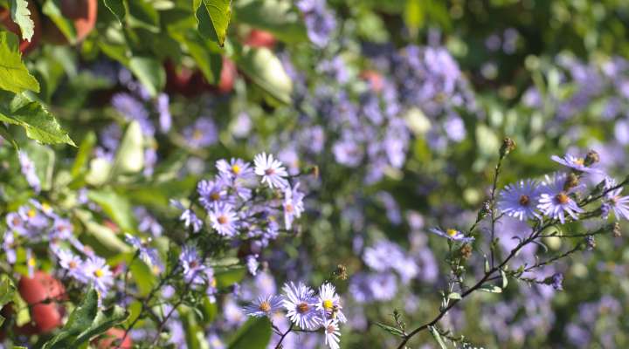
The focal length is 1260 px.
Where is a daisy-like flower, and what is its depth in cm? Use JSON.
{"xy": [557, 199], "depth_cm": 80.4}
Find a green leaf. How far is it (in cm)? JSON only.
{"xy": [266, 72], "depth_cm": 110.8}
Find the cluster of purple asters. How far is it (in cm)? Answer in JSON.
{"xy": [245, 203], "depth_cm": 88.9}
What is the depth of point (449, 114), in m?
1.433
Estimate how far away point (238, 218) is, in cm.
87.1
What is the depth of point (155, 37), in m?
1.033
